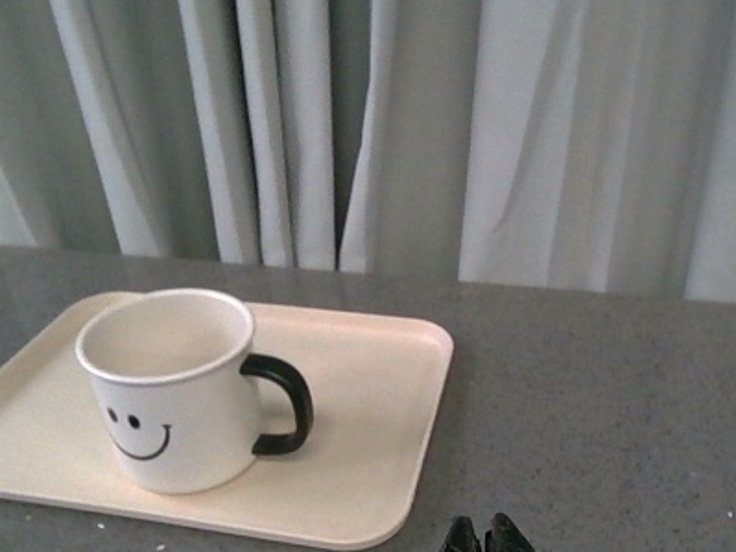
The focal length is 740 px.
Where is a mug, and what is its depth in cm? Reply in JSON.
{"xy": [207, 432], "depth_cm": 39.1}
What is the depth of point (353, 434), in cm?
46.5
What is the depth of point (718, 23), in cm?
50.0
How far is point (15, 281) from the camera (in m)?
0.640
